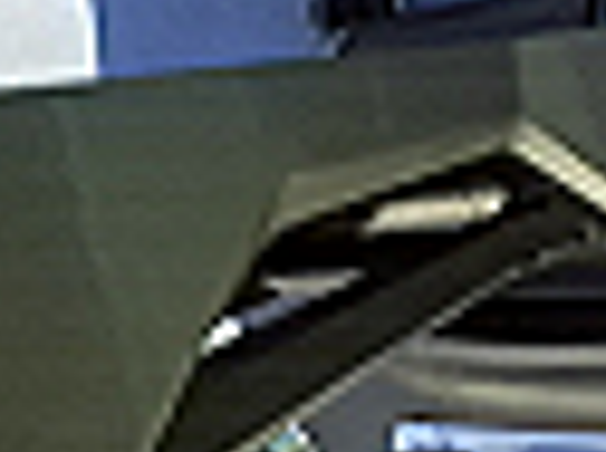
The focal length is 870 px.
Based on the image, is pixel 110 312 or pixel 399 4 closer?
pixel 110 312

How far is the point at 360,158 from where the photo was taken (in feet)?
0.629

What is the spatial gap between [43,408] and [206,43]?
453 mm

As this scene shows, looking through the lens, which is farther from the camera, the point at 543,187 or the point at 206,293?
the point at 543,187

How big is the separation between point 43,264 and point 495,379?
347 millimetres

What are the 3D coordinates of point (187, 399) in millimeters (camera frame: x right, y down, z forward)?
(-21, 33, 169)

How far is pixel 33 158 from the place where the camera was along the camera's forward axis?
0.130m

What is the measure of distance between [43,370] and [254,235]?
49 mm

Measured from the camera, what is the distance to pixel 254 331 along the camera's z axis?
0.627 feet

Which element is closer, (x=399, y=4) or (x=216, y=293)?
(x=216, y=293)

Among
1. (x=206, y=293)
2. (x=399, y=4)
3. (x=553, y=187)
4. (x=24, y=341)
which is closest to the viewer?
(x=24, y=341)

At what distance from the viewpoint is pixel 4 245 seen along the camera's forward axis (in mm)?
126

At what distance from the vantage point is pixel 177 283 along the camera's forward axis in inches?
5.89

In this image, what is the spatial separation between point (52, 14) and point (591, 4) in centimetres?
86.4

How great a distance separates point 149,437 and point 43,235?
0.122 feet

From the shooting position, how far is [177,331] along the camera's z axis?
5.86 inches

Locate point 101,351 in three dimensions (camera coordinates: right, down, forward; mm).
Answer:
(-30, 19, 137)

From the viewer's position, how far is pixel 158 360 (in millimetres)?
145

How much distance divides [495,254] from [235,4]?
33.8 centimetres

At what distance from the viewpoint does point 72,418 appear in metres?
0.132

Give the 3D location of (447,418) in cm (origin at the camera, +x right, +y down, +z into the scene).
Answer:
(8.0, 10.7, 47.2)

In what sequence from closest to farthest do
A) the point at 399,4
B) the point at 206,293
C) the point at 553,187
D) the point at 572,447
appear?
the point at 206,293 < the point at 553,187 < the point at 572,447 < the point at 399,4

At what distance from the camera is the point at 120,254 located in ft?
0.462
